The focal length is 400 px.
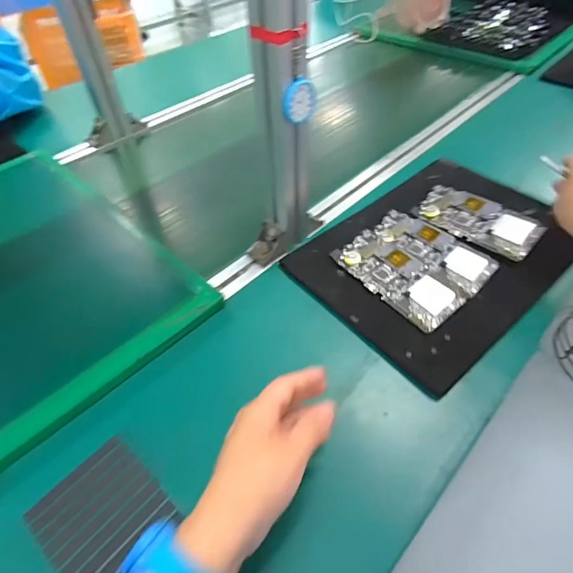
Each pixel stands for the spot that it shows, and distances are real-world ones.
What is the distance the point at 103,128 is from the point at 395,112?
756 mm

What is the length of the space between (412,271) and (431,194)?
0.530 ft

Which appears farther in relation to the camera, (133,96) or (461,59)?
(133,96)

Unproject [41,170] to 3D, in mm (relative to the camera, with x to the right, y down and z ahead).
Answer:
(-419, -198, 684)

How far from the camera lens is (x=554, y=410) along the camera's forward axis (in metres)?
1.064

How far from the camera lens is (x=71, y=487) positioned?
355 mm

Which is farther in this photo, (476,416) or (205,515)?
(476,416)

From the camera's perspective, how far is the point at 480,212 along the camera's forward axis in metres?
0.535

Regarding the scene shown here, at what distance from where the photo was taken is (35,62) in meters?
2.060

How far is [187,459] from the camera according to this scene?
1.203 ft

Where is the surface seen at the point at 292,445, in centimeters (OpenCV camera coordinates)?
(0.4, 10.7, 26.8)

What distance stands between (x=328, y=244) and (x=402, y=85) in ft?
2.461

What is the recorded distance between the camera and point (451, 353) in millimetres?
420

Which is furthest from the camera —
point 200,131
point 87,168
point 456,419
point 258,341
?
point 200,131

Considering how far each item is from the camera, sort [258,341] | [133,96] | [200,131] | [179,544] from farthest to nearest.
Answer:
[133,96] > [200,131] > [258,341] > [179,544]

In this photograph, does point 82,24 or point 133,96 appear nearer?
point 82,24

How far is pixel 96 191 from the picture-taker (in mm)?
715

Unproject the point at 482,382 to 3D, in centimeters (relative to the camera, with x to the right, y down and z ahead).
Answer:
(19.6, 9.6, 40.0)

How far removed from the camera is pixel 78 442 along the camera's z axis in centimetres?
38.5

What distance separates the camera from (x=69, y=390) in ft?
1.340

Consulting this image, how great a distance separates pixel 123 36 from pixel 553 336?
7.860 ft

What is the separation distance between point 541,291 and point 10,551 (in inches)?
24.23

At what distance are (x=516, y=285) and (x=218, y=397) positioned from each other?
1.193 feet
